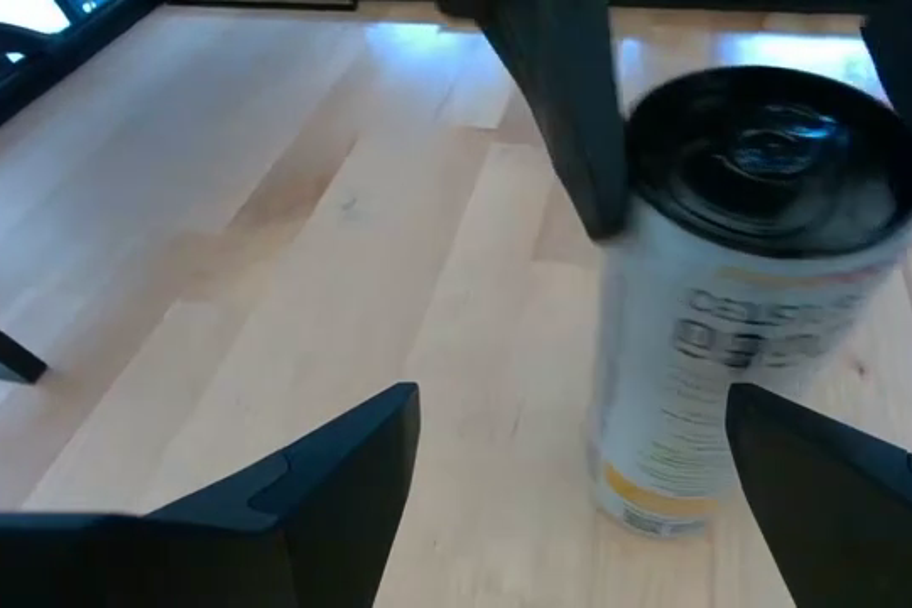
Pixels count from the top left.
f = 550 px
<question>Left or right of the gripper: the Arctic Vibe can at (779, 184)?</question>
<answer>right</answer>
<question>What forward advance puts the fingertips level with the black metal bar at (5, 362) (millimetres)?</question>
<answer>130 millimetres</answer>
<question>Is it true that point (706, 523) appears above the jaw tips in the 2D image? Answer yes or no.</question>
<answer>no</answer>
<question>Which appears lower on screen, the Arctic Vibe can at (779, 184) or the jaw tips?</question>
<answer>the jaw tips</answer>
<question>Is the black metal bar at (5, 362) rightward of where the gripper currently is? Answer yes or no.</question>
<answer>no</answer>
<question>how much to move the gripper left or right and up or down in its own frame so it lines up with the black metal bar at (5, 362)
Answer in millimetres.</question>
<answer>249 millimetres left, then 53 millimetres down</answer>
